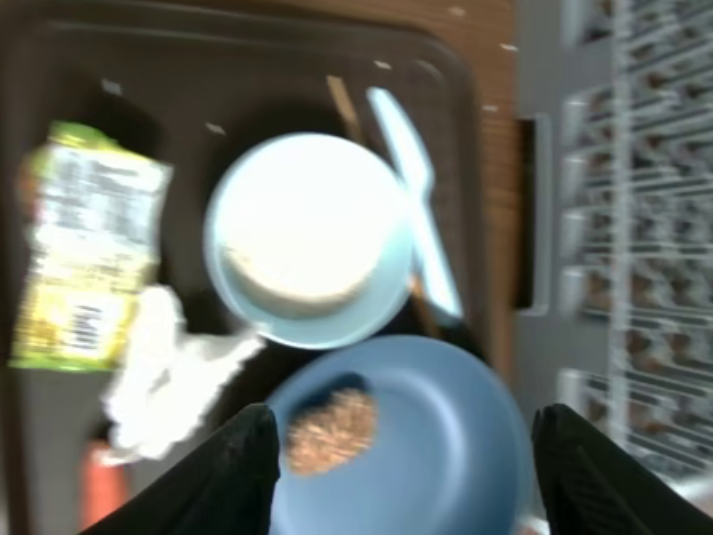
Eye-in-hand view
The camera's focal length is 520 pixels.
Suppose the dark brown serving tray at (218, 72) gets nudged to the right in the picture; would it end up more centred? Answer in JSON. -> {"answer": "yes"}
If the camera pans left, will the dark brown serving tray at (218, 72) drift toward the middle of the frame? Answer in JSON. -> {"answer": "yes"}
